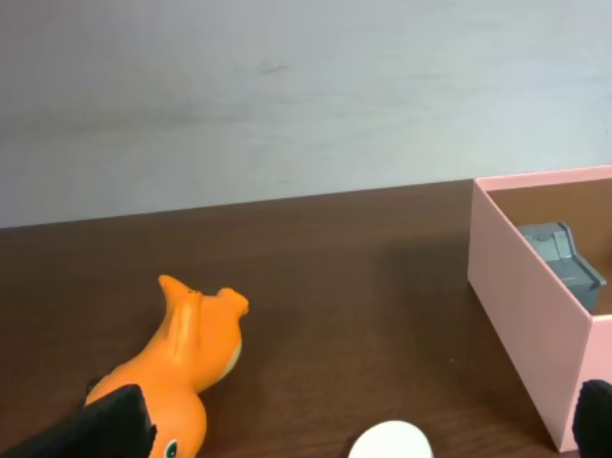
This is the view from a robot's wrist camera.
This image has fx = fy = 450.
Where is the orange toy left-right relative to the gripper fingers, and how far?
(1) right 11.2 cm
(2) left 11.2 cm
(2) left 11.2 cm
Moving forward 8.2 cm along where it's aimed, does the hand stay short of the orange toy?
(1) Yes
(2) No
(1) Yes
